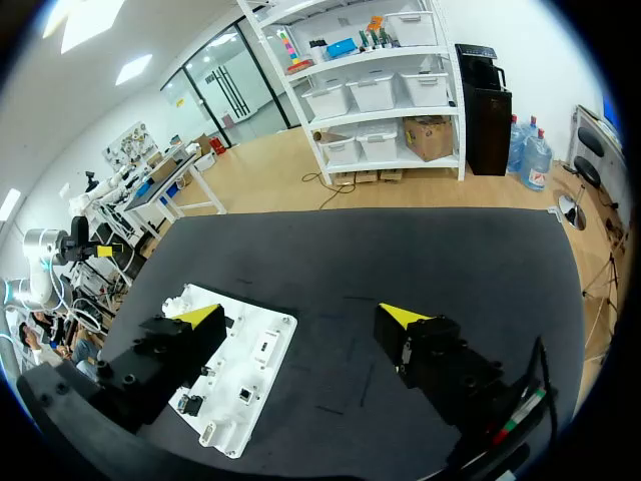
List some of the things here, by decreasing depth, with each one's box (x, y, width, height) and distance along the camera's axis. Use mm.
- cardboard box: [192, 134, 19, 22]; 3340 mm
- cardboard box: [147, 152, 16, 16]; 2574 mm
- cardboard box: [333, 172, 23, 13]; 1717 mm
- cardboard box: [150, 159, 27, 23]; 1572 mm
- cardboard box: [356, 170, 22, 13]; 1565 mm
- white plastic bin: [318, 124, 43, 41]; 1498 mm
- cardboard box: [380, 169, 24, 12]; 1464 mm
- white storage shelf: [327, 143, 132, 30]; 1343 mm
- white plastic bin: [357, 120, 41, 42]; 1314 mm
- white plastic bin: [301, 79, 49, 40]; 1220 mm
- cardboard box: [404, 116, 49, 45]; 1110 mm
- white plastic bin: [346, 70, 49, 42]; 1028 mm
- white plastic bin: [400, 70, 48, 36]; 864 mm
- white plastic panel: [163, 285, 134, 174]; 237 mm

